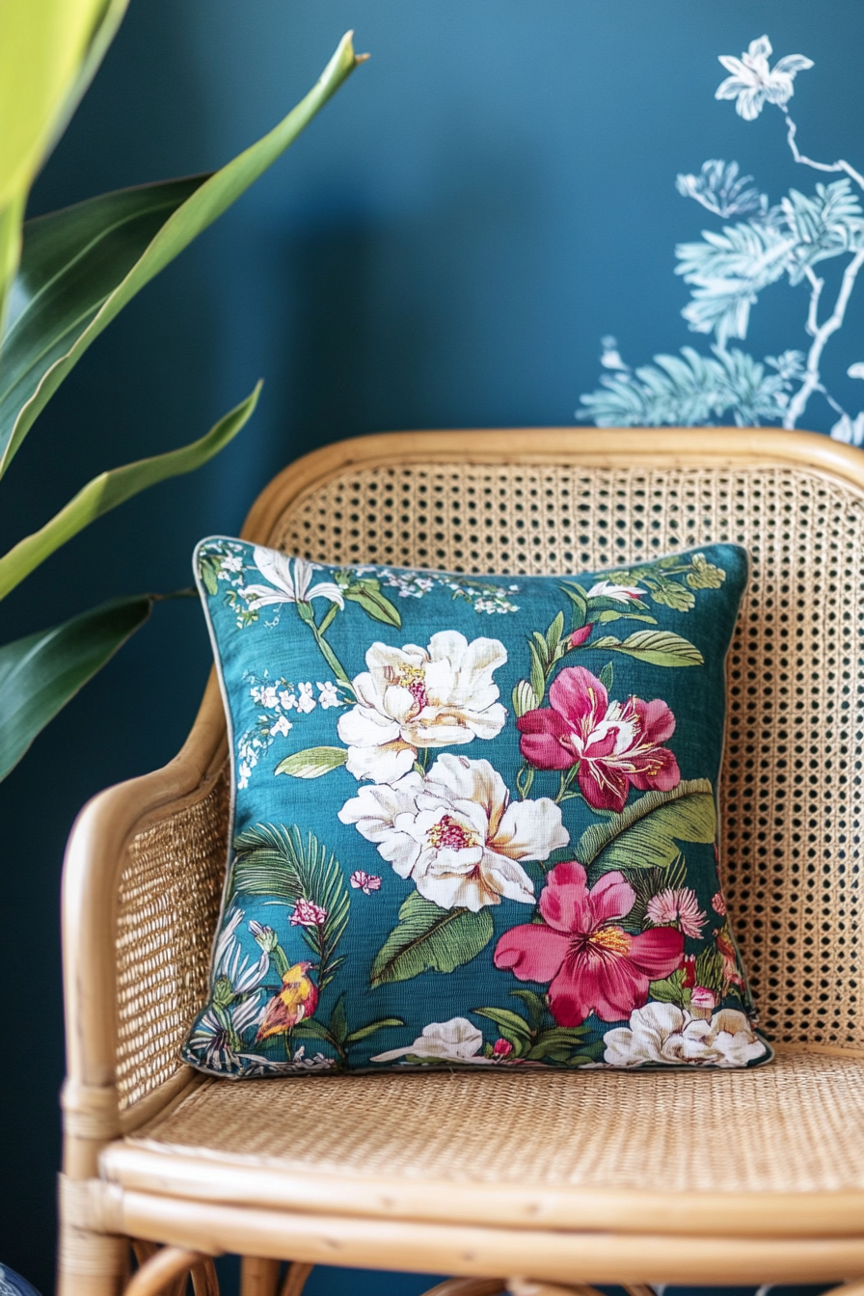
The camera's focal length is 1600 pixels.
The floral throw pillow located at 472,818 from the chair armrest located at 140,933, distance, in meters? ~0.28 m.
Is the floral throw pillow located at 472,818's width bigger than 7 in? Yes.
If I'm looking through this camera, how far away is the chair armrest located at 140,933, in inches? ~50 in.
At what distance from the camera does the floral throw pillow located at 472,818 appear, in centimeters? ~132 cm.
